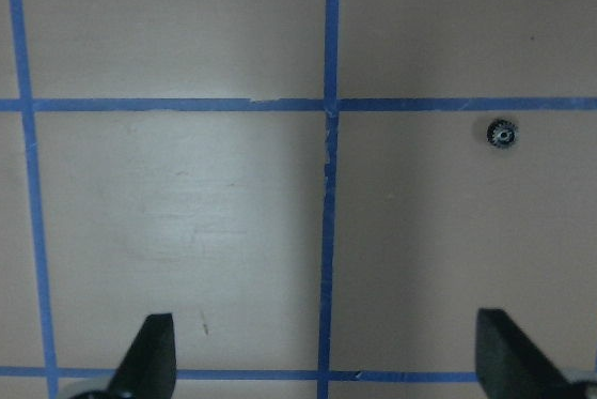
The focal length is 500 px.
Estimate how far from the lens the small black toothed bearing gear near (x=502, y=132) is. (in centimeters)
38.4cm from the camera.
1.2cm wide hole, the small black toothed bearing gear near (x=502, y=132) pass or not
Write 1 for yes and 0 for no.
0
